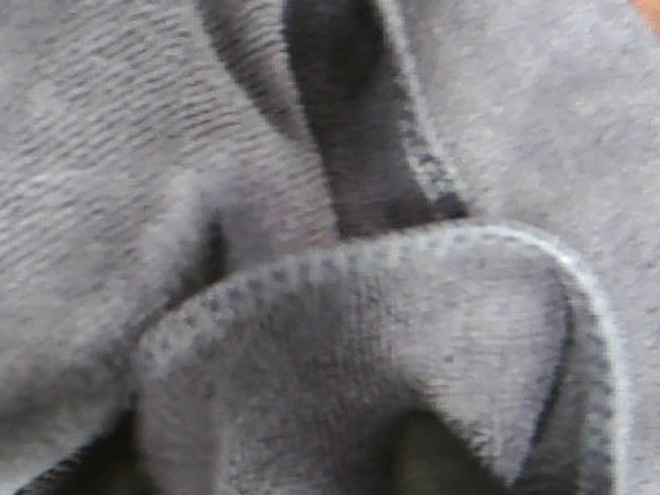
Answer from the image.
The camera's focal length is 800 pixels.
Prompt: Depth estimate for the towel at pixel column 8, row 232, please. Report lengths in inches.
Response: 4.1

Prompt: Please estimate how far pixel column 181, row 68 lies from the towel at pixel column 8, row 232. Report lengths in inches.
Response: 1.3

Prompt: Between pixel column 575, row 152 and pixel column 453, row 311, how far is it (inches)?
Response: 2.2

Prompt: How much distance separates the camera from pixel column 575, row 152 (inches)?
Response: 5.9

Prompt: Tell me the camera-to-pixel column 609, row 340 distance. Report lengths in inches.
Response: 4.4

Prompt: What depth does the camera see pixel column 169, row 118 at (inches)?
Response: 4.1

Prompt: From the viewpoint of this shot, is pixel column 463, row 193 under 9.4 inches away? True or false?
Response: True.

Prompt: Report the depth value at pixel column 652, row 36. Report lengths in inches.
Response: 6.5

